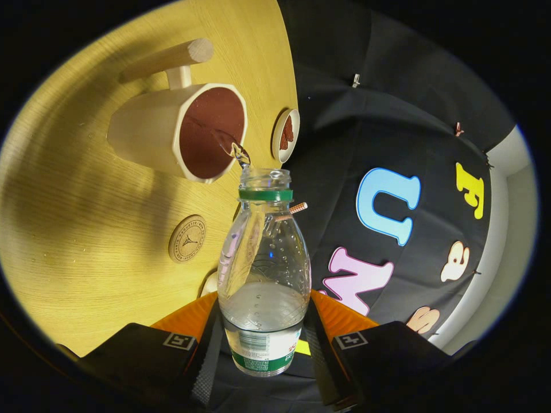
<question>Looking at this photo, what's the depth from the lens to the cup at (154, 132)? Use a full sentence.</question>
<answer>The range from the camera to the cup at (154, 132) is 7.8 cm.</answer>
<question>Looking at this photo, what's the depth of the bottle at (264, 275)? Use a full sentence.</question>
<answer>The range from the camera to the bottle at (264, 275) is 9.5 cm.</answer>
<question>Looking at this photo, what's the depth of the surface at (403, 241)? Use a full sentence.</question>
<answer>The range from the camera to the surface at (403, 241) is 64.0 cm.</answer>
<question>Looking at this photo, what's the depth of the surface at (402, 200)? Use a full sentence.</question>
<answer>The range from the camera to the surface at (402, 200) is 67.8 cm.</answer>
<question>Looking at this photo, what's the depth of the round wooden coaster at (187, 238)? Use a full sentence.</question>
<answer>The range from the camera to the round wooden coaster at (187, 238) is 26.9 cm.</answer>
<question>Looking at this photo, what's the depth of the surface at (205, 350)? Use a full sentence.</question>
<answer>The range from the camera to the surface at (205, 350) is 5.7 cm.</answer>
